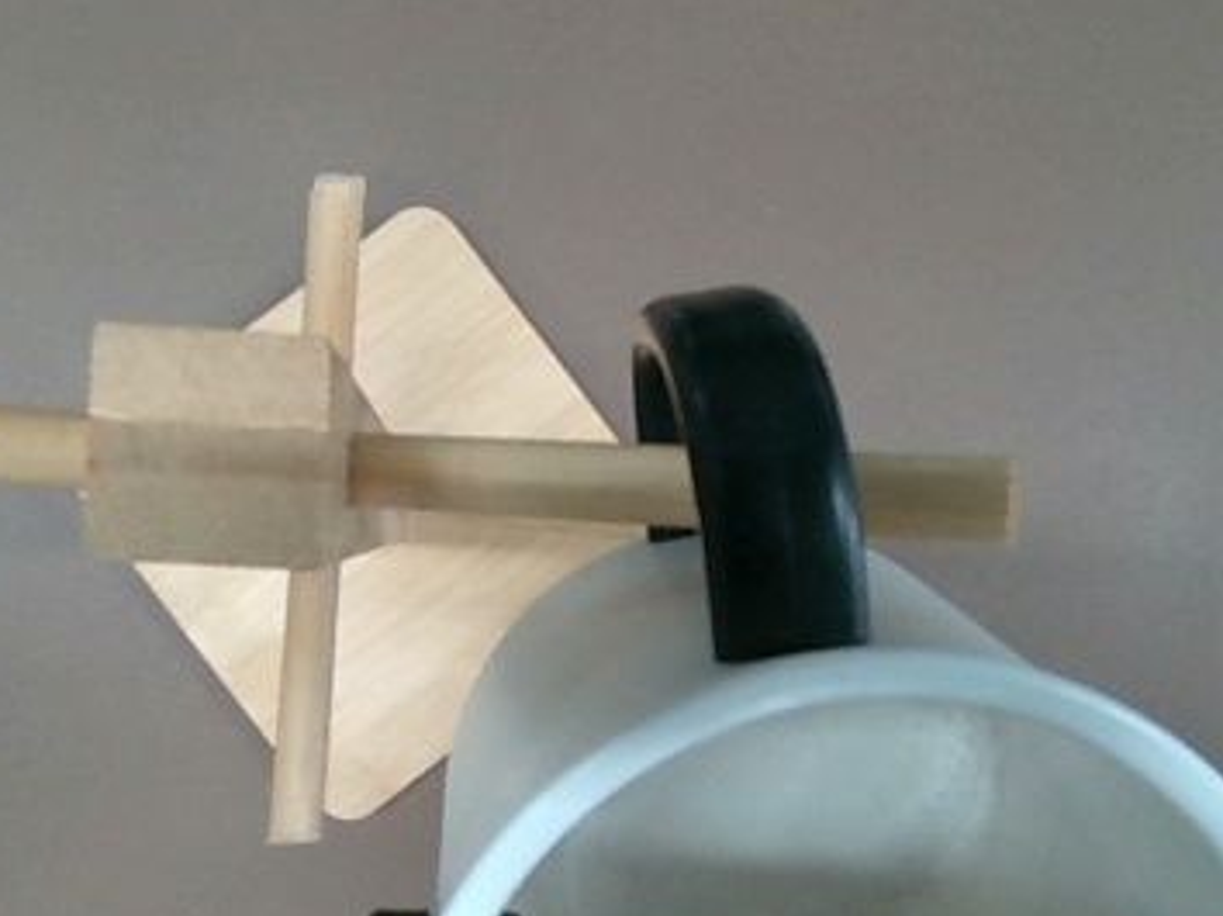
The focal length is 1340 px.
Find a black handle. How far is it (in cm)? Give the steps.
Position in the image: (727, 368)
Edges: (708, 291), (792, 652)
Size in pixels = sqrt((792 - 708)^2 + (652 - 291)^2) = 371 px
Actual size ≈ 3.7 cm
Distance = focal length * actual size / size in pixels = 1340 * 3.7 / 371 = 13.4 cm
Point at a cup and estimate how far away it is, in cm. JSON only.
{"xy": [834, 858], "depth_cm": 20.8}
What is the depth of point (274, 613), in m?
0.466
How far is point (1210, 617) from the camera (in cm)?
49.1
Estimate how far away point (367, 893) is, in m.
0.478
